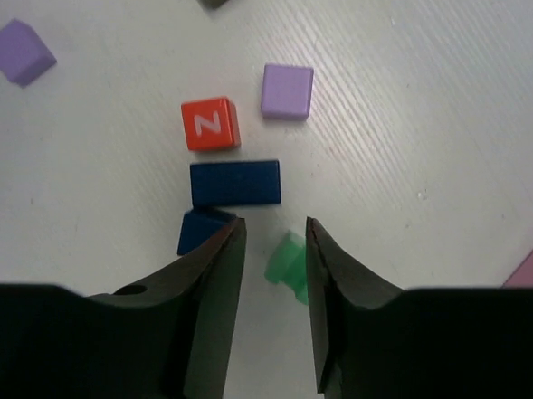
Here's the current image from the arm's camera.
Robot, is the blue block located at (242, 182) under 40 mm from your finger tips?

no

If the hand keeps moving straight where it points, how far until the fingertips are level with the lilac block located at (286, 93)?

Along where the gripper points, the separation between its tips and the lilac block located at (286, 93) is 97 mm.

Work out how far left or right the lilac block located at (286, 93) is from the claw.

Relative to the jaws, the side-to-side position of the lilac block located at (286, 93) is 4 mm to the right.

